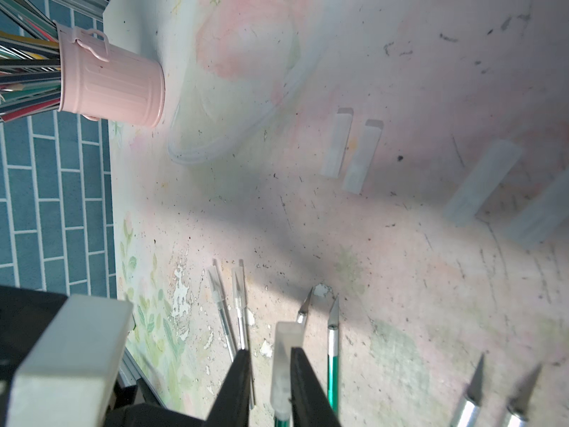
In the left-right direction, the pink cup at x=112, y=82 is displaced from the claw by 0.191 m left.
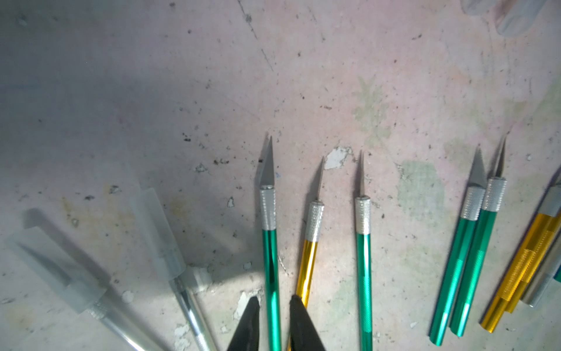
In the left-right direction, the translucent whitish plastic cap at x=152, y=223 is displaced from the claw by 0.057 m left.
